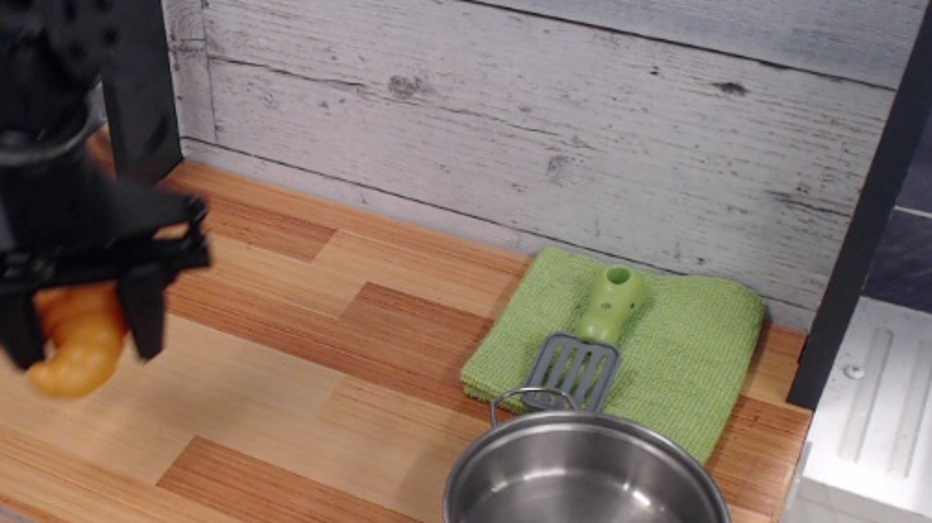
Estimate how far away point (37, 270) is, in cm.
39.9
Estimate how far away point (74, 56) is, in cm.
33.0
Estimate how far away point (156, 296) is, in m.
0.41
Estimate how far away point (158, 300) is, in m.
0.41
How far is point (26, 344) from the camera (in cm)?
41.3
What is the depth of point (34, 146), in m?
0.34
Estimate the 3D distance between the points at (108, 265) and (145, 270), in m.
0.02
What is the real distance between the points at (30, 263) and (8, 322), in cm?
2.3
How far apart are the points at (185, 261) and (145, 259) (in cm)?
1.7
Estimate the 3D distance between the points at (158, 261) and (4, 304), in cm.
5.6
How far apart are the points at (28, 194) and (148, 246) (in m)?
0.05
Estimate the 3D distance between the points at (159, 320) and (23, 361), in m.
0.05
